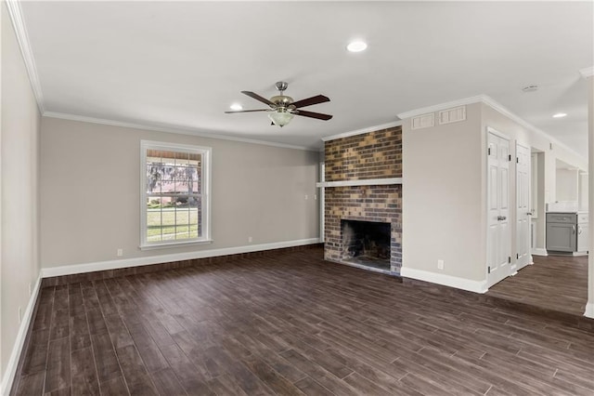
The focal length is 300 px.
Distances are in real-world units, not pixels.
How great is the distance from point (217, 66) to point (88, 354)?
2797 millimetres

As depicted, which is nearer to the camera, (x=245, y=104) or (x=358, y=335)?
(x=358, y=335)

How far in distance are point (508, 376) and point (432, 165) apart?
2.78 m

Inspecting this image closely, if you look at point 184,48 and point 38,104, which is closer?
point 184,48

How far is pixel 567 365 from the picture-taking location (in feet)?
7.59

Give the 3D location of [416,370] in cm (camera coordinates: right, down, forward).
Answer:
(90, 130, 225)

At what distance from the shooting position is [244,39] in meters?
2.41

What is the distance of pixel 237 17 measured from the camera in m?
2.11

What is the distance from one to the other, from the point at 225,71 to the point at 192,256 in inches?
155

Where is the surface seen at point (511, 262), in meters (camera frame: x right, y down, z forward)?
(3.30, 0.99, 4.59)

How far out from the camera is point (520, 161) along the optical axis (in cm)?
484

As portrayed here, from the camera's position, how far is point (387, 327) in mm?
2994

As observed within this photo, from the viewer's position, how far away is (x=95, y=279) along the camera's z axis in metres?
4.81

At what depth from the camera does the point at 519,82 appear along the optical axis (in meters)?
3.28

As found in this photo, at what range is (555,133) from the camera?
5.79 m

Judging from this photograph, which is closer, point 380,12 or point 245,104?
point 380,12

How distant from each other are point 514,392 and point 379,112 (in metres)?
3.60

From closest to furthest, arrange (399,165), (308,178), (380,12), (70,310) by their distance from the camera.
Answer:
1. (380,12)
2. (70,310)
3. (399,165)
4. (308,178)

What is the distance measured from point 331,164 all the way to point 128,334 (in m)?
4.55

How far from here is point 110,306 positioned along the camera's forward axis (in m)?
3.62

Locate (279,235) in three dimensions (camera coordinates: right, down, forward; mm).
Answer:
(-410, 898, 7137)

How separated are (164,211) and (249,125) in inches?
89.4

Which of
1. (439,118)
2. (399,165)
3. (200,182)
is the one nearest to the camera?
(439,118)
